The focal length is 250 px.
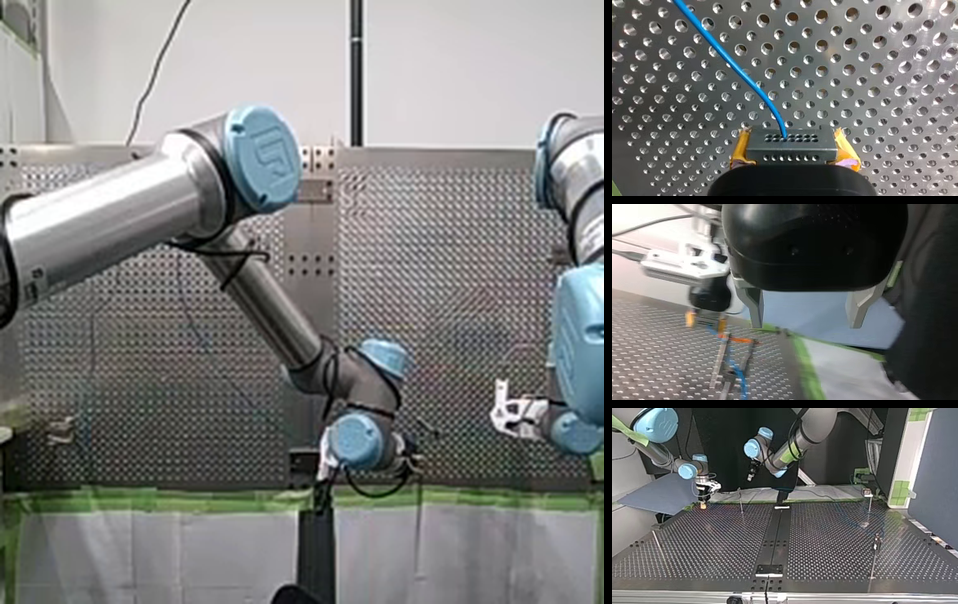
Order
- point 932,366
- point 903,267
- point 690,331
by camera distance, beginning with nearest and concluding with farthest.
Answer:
point 690,331 < point 932,366 < point 903,267

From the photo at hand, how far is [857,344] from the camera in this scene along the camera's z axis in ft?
2.716

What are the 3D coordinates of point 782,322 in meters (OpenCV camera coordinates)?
(-0.015, 0.042, 0.792)

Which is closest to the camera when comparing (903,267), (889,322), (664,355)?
(664,355)

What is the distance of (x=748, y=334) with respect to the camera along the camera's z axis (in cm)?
63.9

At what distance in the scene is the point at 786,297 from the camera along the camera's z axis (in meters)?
0.902

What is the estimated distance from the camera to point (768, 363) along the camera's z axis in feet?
1.749

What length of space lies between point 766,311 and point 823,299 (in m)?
0.293

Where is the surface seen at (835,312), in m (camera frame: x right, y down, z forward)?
(0.185, 0.009, 0.951)

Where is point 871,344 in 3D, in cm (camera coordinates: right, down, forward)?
(28.4, 12.0, 84.8)

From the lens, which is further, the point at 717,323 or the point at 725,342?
the point at 717,323

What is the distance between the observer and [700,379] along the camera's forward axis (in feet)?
1.367

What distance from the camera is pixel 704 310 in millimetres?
437

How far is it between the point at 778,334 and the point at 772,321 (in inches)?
3.37

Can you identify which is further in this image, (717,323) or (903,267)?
(903,267)

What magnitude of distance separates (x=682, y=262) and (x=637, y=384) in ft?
0.643

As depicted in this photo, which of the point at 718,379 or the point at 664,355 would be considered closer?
the point at 718,379

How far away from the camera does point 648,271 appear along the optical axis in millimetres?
312

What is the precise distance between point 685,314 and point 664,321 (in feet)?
0.241

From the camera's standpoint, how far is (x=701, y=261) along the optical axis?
12.56 inches

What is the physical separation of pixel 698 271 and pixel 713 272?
0.018 meters

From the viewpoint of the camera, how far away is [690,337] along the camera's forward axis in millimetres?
532

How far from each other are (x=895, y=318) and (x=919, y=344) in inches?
14.42
